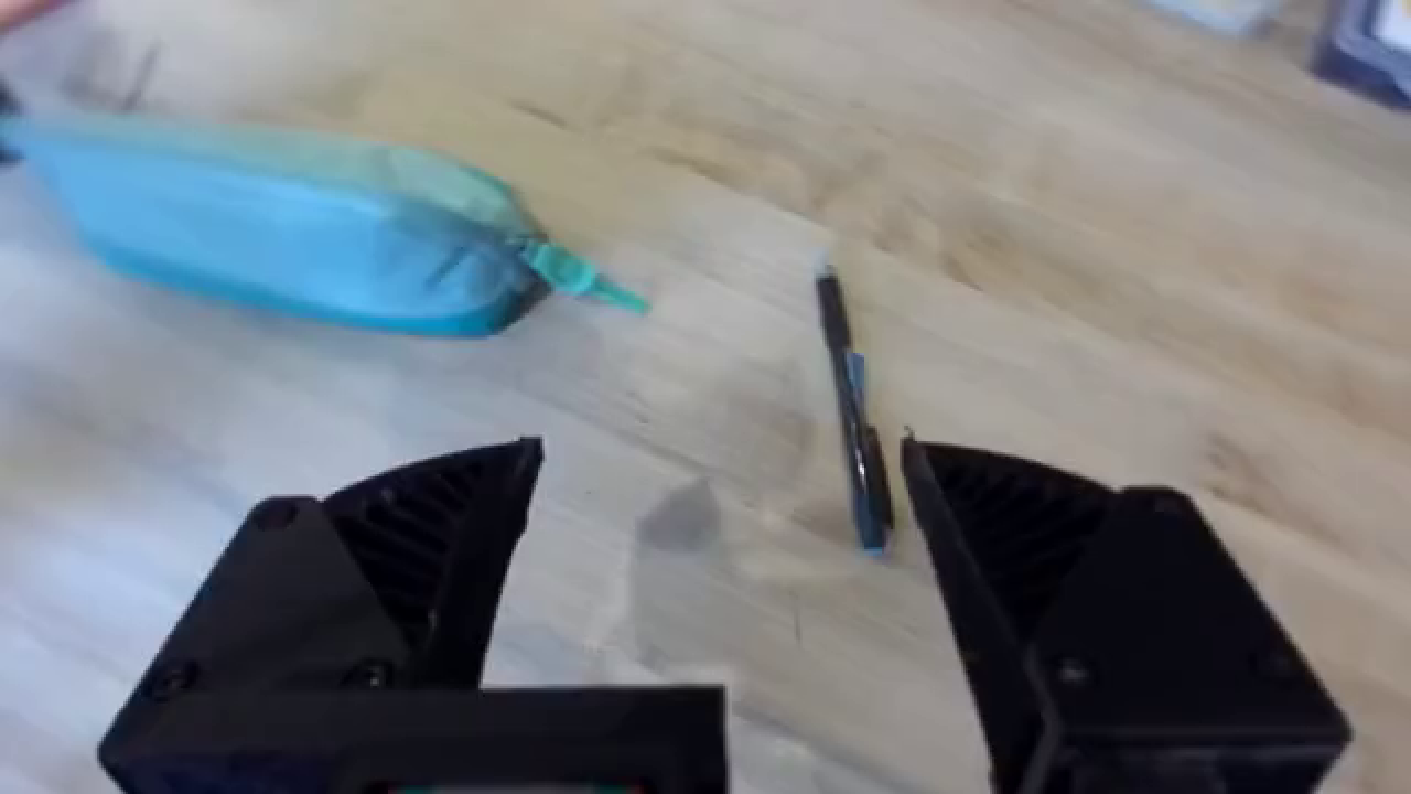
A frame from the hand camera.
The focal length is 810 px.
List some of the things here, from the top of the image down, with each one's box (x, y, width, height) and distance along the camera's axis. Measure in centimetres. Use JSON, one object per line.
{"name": "light blue pencil case", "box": [0, 115, 646, 220], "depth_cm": 32.1}
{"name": "black pen", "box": [816, 265, 77, 291], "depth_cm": 37.1}

